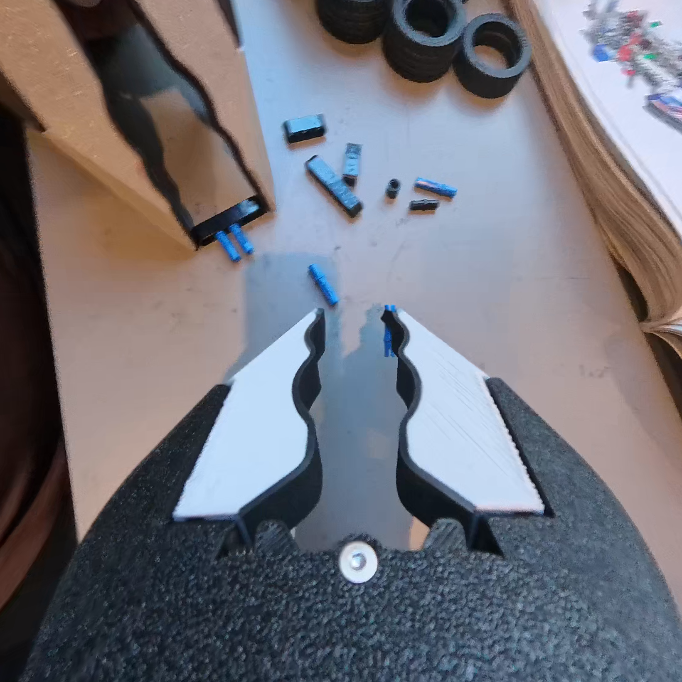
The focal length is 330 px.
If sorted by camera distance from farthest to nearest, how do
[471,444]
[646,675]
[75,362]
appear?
[75,362], [471,444], [646,675]

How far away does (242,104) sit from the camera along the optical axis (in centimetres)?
14.9

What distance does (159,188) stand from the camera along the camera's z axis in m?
0.157

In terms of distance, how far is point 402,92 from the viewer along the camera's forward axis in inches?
7.89

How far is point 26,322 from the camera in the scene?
232 millimetres

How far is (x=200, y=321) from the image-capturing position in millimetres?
176

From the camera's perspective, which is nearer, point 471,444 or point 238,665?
point 238,665

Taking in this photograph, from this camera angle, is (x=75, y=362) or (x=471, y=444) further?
(x=75, y=362)

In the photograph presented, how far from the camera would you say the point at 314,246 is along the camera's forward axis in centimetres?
18.5

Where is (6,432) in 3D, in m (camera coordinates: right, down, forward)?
(-0.195, 0.054, 0.209)

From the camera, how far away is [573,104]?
18.8cm

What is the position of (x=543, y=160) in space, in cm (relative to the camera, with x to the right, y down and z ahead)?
(12.5, -11.1, 20.0)

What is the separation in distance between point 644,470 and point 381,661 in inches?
8.62

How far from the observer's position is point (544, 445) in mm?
73

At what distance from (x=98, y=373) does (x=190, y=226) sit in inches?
3.39

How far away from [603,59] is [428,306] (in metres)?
0.181

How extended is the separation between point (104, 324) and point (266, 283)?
0.081m

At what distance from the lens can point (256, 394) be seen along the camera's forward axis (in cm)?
9.1

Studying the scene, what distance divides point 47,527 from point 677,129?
1.521 feet

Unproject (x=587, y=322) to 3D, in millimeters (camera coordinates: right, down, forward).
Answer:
(145, -11, 188)

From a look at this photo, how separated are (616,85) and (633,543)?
251 millimetres

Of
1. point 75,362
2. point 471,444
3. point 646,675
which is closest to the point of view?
point 646,675
